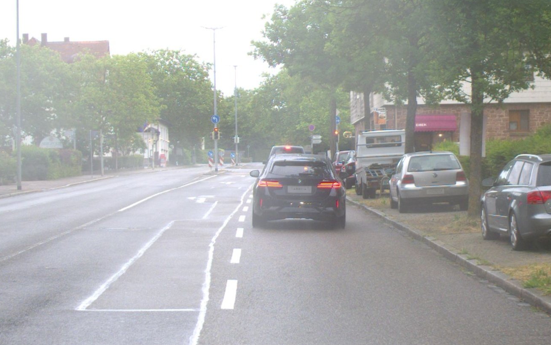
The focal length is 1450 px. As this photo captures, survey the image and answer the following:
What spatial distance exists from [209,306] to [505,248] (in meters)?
8.63

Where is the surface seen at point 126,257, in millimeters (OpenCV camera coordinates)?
(-2100, 1191, 20557)

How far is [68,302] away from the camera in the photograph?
1471 centimetres

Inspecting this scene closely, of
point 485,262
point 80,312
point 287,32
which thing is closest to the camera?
point 80,312

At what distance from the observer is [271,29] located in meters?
53.8

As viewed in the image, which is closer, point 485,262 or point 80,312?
point 80,312

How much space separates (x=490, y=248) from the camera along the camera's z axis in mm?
22116

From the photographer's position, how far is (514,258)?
2038 cm

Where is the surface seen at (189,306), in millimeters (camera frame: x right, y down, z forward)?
(-857, 1321, 14501)

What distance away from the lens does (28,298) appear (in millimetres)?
14994

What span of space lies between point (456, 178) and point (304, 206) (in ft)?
22.9

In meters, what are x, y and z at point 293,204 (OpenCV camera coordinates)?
(0.35, 0.62, 28.37)

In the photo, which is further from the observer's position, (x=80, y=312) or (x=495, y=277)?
(x=495, y=277)

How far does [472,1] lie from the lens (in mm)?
27721

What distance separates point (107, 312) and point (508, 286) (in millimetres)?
5349

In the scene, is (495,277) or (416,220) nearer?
(495,277)

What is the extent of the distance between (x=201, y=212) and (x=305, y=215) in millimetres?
2048

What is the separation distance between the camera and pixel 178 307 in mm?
14603

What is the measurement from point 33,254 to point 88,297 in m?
6.16

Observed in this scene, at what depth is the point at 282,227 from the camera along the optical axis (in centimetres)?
2877

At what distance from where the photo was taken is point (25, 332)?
482 inches

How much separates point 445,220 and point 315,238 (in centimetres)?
584

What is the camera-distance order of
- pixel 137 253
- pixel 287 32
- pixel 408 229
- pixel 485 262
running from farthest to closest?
pixel 287 32, pixel 408 229, pixel 137 253, pixel 485 262
